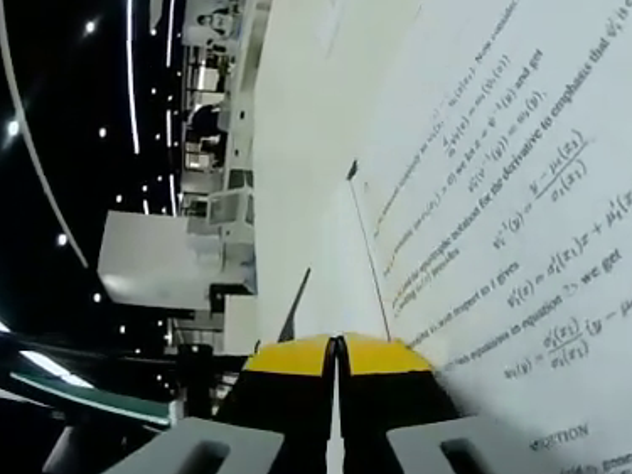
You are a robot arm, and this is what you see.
Next: the printed page at (582, 159) or the spot at (351, 162), which is closer to the camera?
1: the printed page at (582, 159)
2: the spot at (351, 162)
1: the printed page at (582, 159)
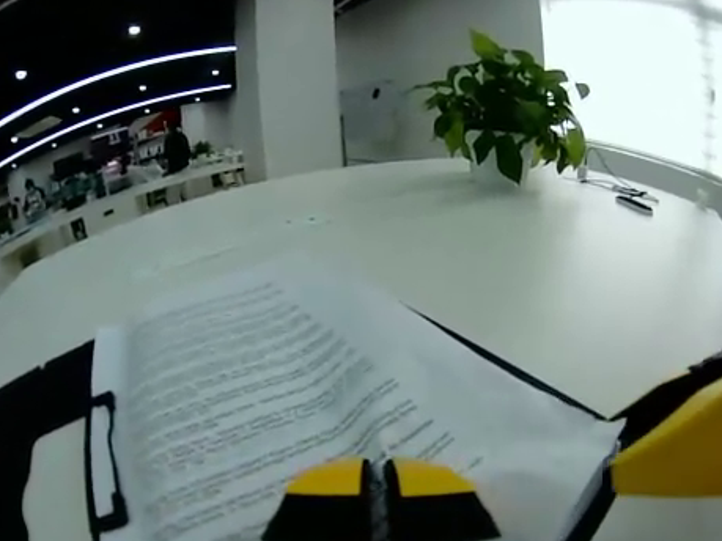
Next: the top page at (252, 389) or the spot at (173, 214), which is closer to the camera?
1: the top page at (252, 389)
2: the spot at (173, 214)
1: the top page at (252, 389)
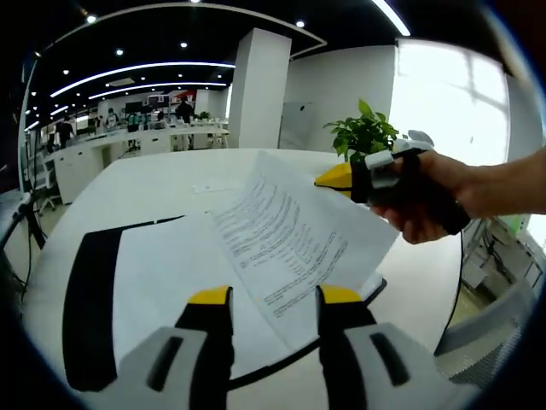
Next: the spot at (223, 94) or the spot at (304, 155), which is closer to the camera?
1: the spot at (223, 94)
2: the spot at (304, 155)
2: the spot at (304, 155)
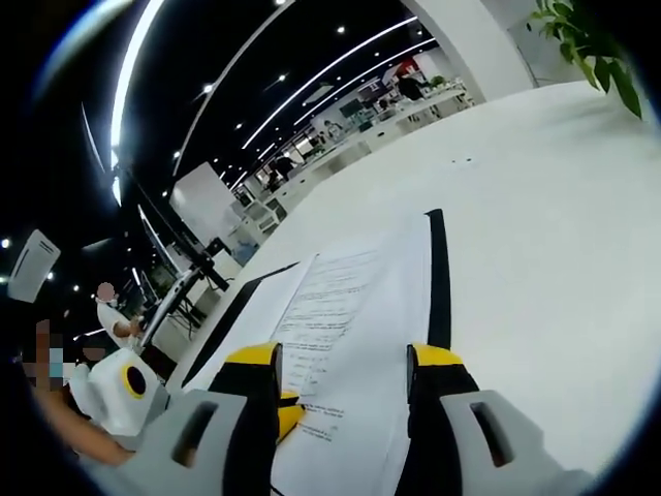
Next: the printed page at (351, 300) or the spot at (263, 251), which is closer to the camera?
1: the spot at (263, 251)
2: the printed page at (351, 300)
2: the printed page at (351, 300)
